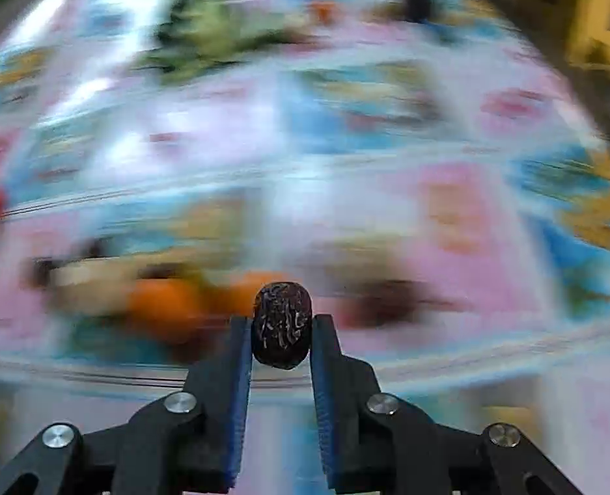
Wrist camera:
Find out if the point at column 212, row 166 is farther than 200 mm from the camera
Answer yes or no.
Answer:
Yes.
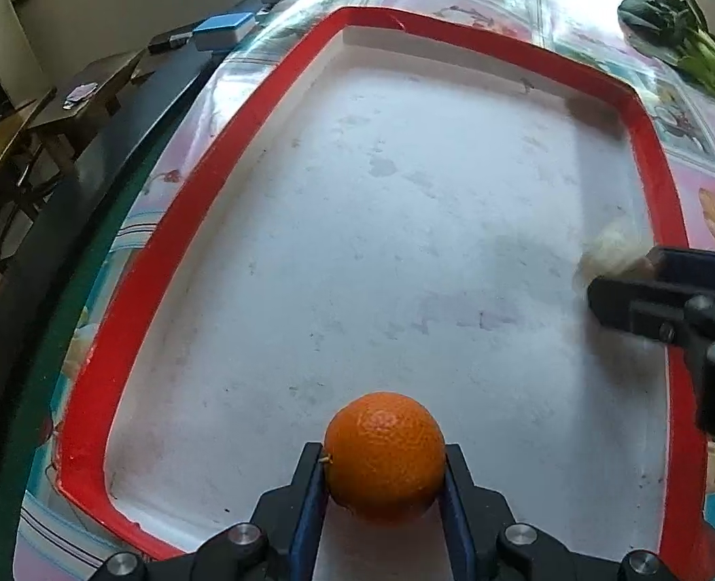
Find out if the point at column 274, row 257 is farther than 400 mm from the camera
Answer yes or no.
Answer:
No.
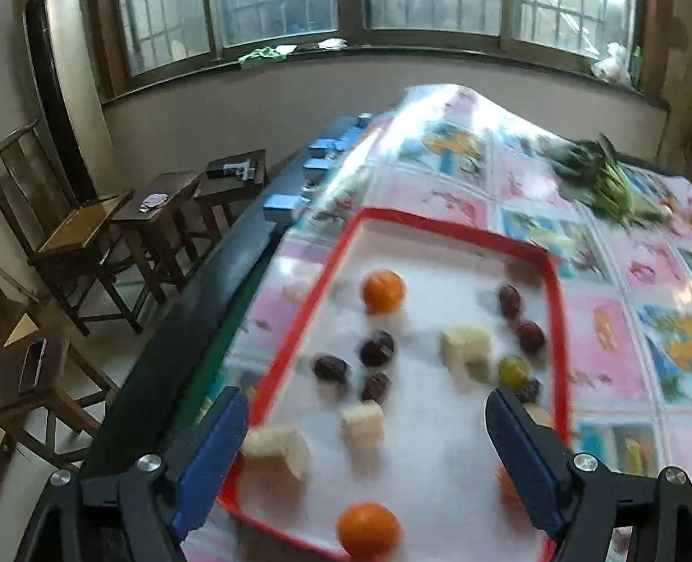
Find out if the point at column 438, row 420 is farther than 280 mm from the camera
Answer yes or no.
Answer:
No.
